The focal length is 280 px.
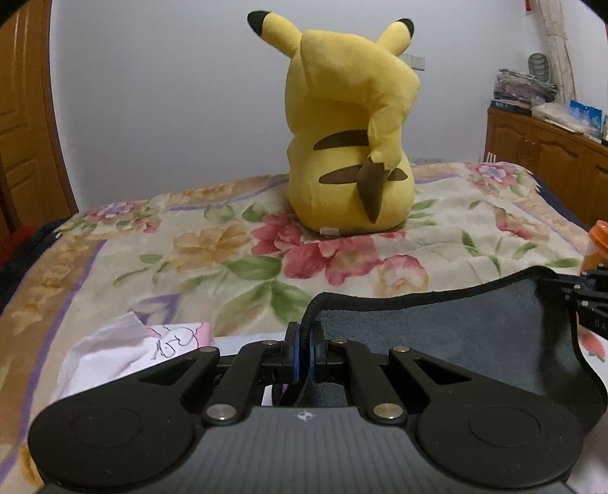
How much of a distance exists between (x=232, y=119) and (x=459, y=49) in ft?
4.502

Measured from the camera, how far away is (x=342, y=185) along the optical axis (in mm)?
424

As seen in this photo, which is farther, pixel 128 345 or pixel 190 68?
pixel 190 68

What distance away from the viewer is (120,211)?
58.5 centimetres

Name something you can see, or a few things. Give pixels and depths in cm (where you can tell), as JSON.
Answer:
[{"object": "towel", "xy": [437, 334]}, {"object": "floral bedspread", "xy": [213, 251], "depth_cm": 46.1}, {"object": "tissue box", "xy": [152, 350], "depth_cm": 18.3}, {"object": "yellow plush toy", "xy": [350, 137], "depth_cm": 41.4}]

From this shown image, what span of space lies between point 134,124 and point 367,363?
61.62 inches

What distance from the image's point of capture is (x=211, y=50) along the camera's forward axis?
1006 millimetres

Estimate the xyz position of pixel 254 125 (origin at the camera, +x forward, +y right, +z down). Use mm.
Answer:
(1262, -259, -678)

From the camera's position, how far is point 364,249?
43.7 cm

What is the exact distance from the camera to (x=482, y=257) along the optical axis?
0.408 meters

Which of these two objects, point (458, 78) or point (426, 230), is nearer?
point (426, 230)

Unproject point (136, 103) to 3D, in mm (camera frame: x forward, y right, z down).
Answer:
(1065, -863, -802)

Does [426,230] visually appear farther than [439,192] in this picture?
No

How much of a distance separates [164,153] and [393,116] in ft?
4.231

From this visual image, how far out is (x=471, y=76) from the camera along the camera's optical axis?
3.974ft

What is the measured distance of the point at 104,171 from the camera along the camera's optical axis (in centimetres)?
121.7

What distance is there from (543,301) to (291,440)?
277 millimetres

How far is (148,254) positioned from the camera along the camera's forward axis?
45.2cm
